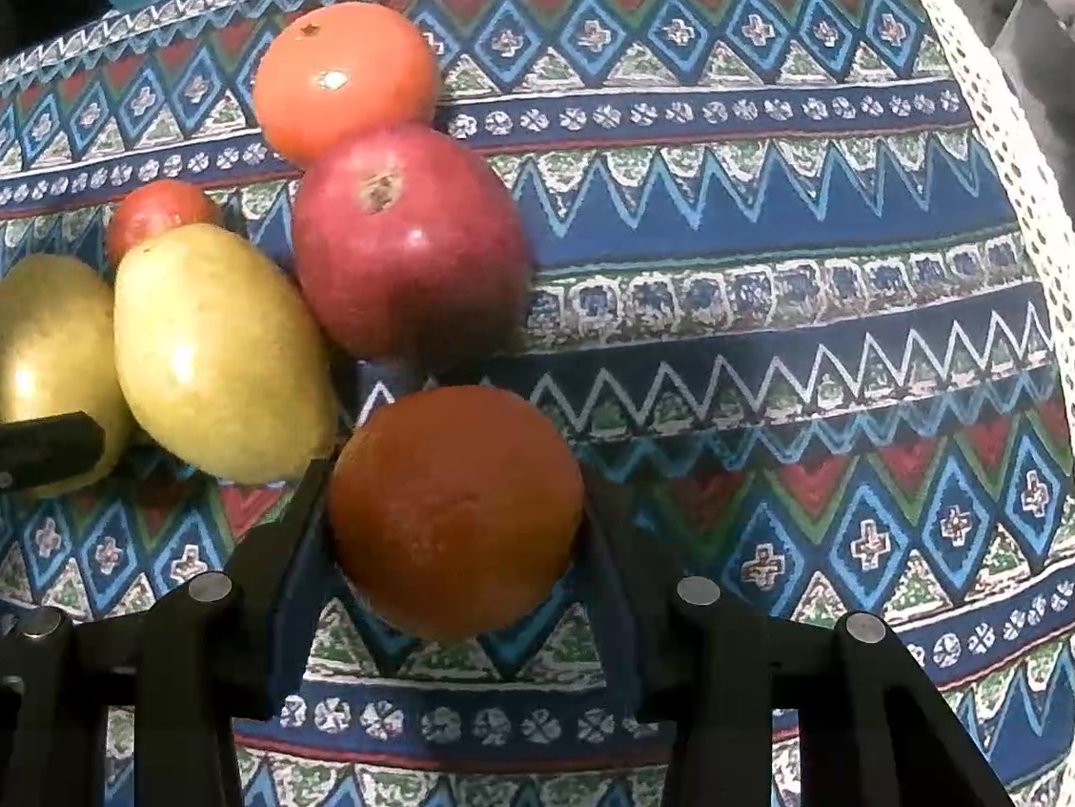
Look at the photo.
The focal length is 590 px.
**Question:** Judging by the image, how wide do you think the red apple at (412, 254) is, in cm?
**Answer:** I'd estimate 6 cm.

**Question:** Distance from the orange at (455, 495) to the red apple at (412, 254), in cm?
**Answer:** roughly 7 cm

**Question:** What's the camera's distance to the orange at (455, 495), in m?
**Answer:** It's about 0.09 m away.

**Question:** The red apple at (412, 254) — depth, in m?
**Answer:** Its depth is about 0.14 m.

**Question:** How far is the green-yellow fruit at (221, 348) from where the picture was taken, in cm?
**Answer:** It's roughly 14 cm from the lens.

